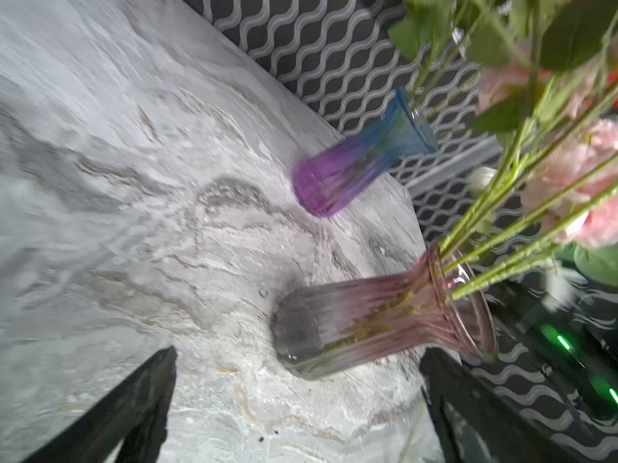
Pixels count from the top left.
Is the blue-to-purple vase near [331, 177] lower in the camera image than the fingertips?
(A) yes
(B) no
B

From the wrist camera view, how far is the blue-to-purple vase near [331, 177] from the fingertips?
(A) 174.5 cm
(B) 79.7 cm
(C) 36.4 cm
C

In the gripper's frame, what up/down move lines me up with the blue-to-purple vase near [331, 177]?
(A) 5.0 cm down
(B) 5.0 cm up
A

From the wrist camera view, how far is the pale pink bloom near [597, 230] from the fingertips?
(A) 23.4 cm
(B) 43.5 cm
A

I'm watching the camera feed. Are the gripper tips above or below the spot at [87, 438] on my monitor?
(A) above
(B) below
A

